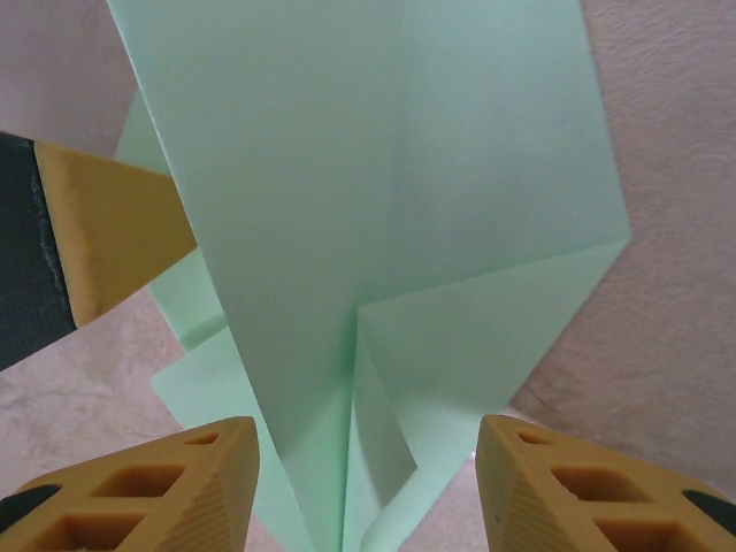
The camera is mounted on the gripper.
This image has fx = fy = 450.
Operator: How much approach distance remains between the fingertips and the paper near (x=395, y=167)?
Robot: Along the gripper's pointing direction, the paper near (x=395, y=167) lies ahead of the fingertips by 34 millimeters.
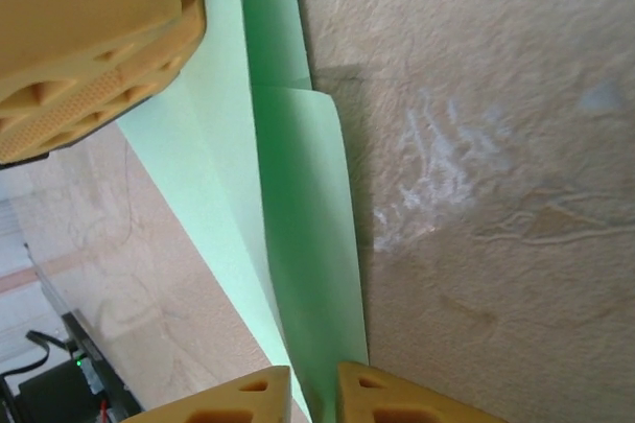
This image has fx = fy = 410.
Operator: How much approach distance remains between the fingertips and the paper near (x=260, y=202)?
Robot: Along the gripper's pointing direction, the paper near (x=260, y=202) lies ahead of the fingertips by 12 millimeters.
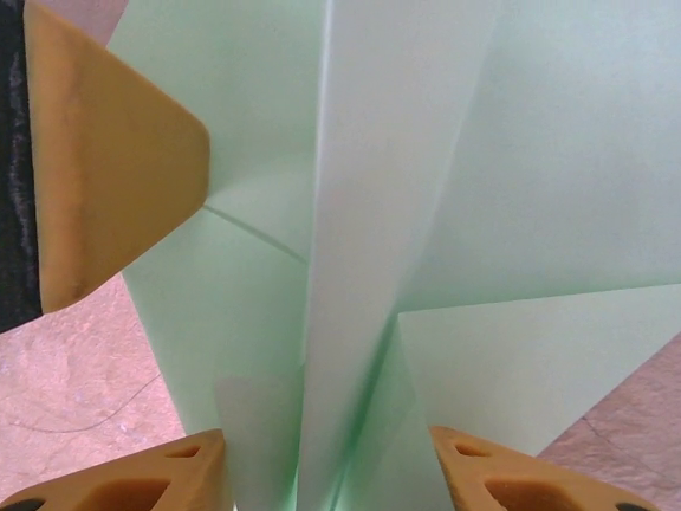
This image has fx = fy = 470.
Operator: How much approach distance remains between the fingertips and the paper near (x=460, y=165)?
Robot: Along the gripper's pointing direction, the paper near (x=460, y=165) lies ahead of the fingertips by 22 millimeters.
